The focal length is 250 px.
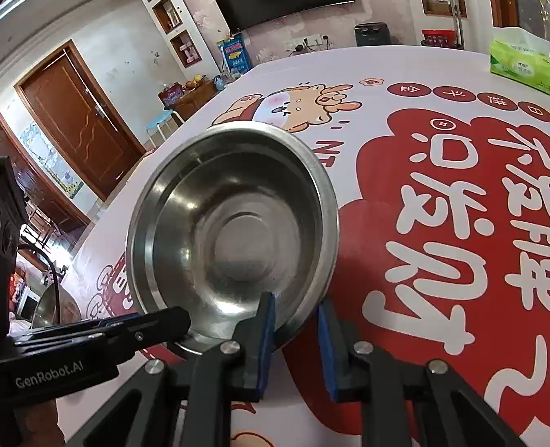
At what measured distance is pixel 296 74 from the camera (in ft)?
1.49

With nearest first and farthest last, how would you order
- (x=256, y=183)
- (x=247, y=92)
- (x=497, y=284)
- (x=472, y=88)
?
(x=497, y=284), (x=256, y=183), (x=472, y=88), (x=247, y=92)

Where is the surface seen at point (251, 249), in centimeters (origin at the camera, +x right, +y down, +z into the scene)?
(-1.7, 1.8, 17.6)

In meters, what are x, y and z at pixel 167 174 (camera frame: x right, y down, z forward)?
(-0.080, -0.037, 0.173)

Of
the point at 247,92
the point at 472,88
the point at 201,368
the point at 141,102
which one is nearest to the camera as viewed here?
the point at 201,368

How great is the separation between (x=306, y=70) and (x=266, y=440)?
0.57 m

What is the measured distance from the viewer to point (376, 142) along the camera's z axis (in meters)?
0.23

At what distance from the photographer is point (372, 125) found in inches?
9.72

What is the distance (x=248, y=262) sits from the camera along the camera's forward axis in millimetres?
175

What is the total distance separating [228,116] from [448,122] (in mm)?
353

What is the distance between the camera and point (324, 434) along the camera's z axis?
0.320ft

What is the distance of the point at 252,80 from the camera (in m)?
0.54

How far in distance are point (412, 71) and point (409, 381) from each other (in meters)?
0.44

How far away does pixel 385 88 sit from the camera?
0.30 meters

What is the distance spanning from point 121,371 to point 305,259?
0.20 m

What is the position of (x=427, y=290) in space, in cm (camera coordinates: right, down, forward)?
(9.1, 3.9, 12.7)

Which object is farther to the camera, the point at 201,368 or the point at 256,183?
the point at 256,183

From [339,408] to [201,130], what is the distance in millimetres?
452

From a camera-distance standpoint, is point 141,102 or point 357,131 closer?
point 357,131

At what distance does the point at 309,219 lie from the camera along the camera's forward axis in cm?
15.0

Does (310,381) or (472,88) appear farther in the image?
(472,88)

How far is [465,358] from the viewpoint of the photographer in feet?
0.30

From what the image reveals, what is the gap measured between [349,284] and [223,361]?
0.338ft
